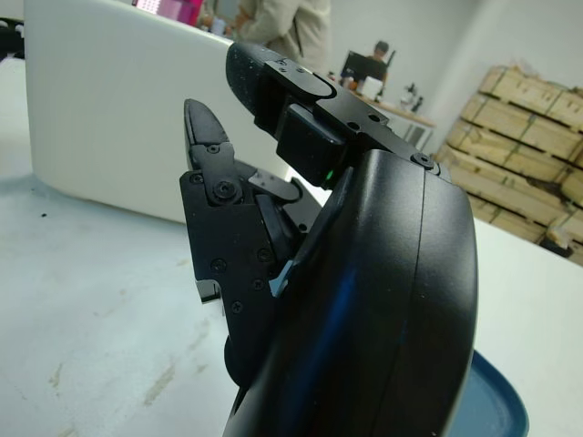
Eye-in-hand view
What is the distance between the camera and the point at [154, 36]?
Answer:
About 0.179 m
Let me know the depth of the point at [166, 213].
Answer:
About 0.254 m
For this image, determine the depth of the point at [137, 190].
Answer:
About 0.242 m
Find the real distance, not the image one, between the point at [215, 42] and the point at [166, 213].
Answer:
About 0.149 m
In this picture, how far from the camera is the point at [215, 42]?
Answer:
About 0.182 m
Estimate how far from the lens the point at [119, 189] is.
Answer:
About 0.241 m
